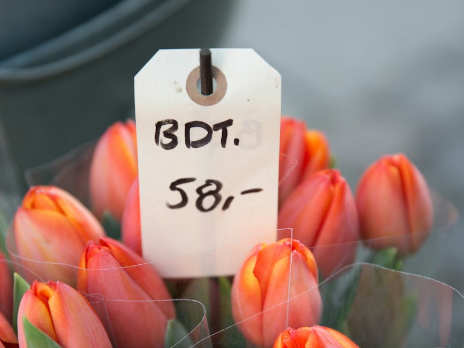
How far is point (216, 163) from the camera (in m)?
0.467
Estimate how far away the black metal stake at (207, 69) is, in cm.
43.3
